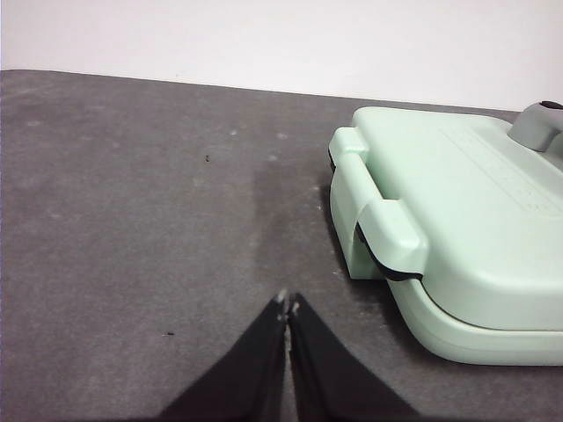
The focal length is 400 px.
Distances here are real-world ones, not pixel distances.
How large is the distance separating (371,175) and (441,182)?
2.31 inches

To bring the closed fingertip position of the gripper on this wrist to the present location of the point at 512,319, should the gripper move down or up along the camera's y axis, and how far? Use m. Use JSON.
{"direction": "down", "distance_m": 0.025}

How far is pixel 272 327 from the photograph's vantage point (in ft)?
0.316

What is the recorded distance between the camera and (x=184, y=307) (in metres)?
0.267

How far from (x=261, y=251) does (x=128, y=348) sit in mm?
124

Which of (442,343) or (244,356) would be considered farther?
(442,343)

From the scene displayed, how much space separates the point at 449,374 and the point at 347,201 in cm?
13.1

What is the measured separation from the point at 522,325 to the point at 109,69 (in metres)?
0.662

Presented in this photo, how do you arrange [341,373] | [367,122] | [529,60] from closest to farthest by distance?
1. [341,373]
2. [367,122]
3. [529,60]

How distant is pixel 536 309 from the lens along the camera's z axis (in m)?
0.200

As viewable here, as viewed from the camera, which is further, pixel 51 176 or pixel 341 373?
pixel 51 176

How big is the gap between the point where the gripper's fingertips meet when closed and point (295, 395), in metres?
0.125

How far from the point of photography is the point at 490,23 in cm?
67.4

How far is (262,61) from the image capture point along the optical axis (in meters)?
0.665

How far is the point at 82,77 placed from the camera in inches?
25.01

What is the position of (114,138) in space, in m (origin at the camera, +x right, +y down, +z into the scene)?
(-0.200, -0.085, 0.464)

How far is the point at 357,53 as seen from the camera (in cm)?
67.6

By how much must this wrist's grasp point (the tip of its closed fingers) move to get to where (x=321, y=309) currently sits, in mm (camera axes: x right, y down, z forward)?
(22, 39, 156)

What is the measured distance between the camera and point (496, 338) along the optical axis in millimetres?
209

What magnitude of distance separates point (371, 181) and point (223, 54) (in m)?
0.460

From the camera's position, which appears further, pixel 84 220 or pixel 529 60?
pixel 529 60

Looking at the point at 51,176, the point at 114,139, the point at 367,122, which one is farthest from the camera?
the point at 114,139

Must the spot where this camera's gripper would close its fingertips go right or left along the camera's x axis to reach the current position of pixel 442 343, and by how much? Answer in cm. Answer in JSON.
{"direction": "right", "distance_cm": 8.3}

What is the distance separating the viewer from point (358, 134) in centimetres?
35.0

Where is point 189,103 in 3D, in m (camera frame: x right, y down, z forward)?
(-0.145, -0.160, 0.591)

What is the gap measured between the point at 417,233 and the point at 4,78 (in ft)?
2.137

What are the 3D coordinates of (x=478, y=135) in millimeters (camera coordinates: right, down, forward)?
(168, -67, 353)
